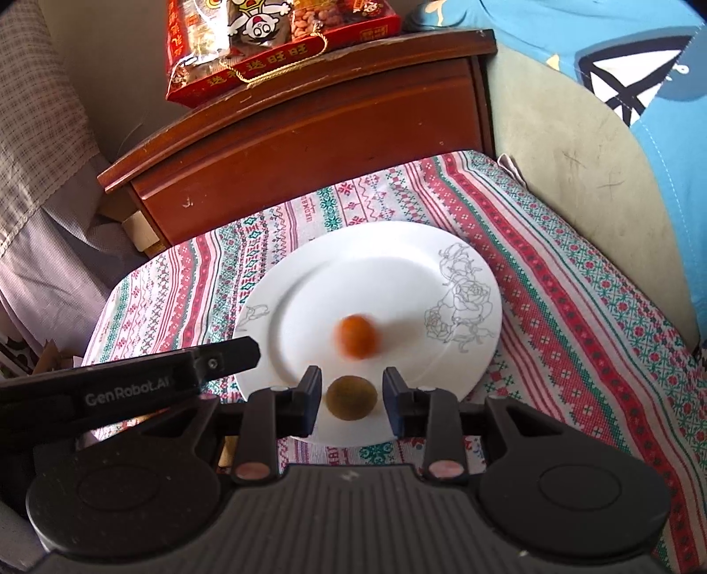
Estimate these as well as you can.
sensor-to-orange located at (356, 336) distance (inches):
8
lens-to-brown-green round fruit located at (351, 397) distance (inches):
6
further back: point (153, 374) or point (567, 196):
point (567, 196)
depth to point (328, 330) (inches):
10
